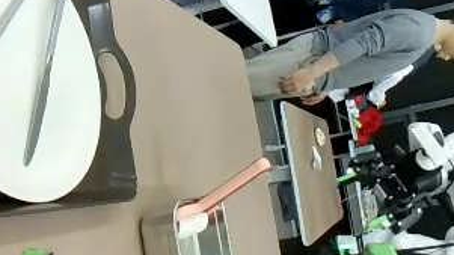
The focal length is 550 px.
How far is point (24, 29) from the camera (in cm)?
52.4
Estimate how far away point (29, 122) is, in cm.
50.6
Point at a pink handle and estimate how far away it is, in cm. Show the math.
Position in the image: (258, 166)
Edge pixels: (201, 207), (268, 161)
Apparent span = √((268 - 201)² + (207 - 161)²) = 81 px
Actual span ≈ 10.8 cm
Distance = focal length · actual span / apparent span = 550 · 10.8 / 81 = 73.3 cm
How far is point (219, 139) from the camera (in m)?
1.03
